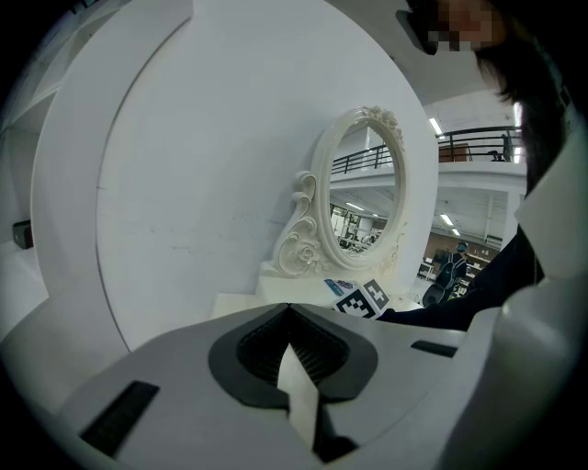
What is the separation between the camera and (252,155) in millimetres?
361

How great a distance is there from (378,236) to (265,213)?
1.688ft

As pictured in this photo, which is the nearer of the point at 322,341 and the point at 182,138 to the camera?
the point at 322,341

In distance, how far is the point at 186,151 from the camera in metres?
0.30

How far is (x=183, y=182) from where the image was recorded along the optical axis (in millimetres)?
315

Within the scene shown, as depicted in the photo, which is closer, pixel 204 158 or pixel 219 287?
pixel 204 158

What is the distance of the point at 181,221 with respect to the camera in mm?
336

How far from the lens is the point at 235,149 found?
0.34 metres

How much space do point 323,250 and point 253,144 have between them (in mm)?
393

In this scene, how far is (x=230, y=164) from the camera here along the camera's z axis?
0.35 metres

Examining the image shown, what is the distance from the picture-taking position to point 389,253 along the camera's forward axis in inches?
22.96

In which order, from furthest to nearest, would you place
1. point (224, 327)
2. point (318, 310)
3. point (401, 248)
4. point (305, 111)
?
point (401, 248)
point (305, 111)
point (318, 310)
point (224, 327)

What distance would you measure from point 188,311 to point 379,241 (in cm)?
82.5

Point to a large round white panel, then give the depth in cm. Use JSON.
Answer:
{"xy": [229, 164], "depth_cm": 34.7}

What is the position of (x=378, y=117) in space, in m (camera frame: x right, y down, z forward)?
(0.328, -0.444, 0.379)

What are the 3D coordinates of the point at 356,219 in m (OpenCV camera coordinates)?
(0.259, -0.061, 0.523)

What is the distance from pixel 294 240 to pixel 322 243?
0.313 feet

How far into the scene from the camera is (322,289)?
399 millimetres
